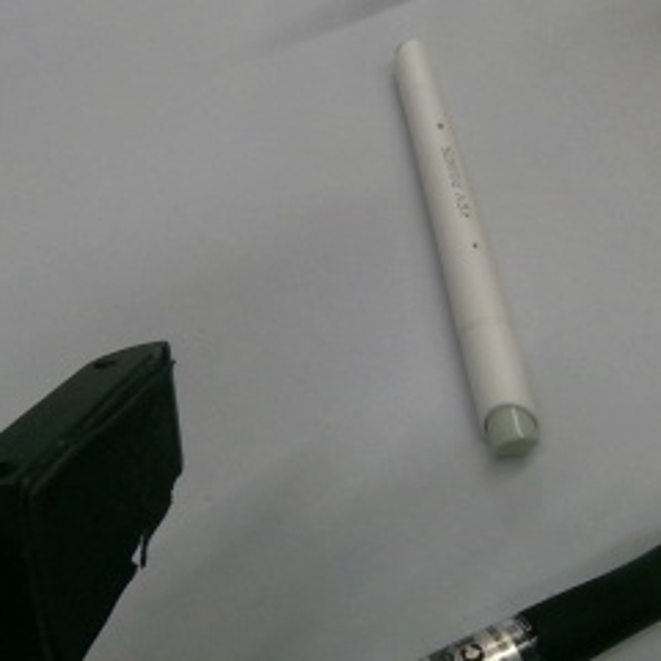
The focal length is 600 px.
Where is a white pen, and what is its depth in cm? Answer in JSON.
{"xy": [469, 249], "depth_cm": 15.0}
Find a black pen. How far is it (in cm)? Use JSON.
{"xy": [599, 607], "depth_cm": 10.7}
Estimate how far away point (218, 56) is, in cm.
21.2
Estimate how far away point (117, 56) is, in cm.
21.0
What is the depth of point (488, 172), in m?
0.183
